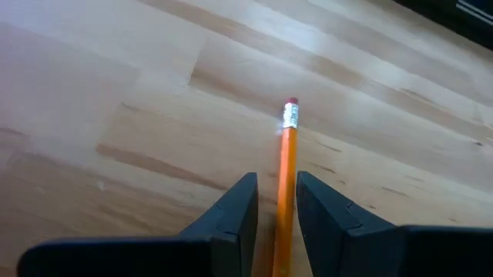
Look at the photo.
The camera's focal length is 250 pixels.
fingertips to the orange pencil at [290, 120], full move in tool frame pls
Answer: 0.8 cm right, 2.3 cm up, 1.6 cm forward
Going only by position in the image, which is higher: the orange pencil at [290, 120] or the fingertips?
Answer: the orange pencil at [290, 120]
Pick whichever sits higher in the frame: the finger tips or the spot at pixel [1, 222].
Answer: the finger tips
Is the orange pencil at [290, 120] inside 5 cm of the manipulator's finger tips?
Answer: yep
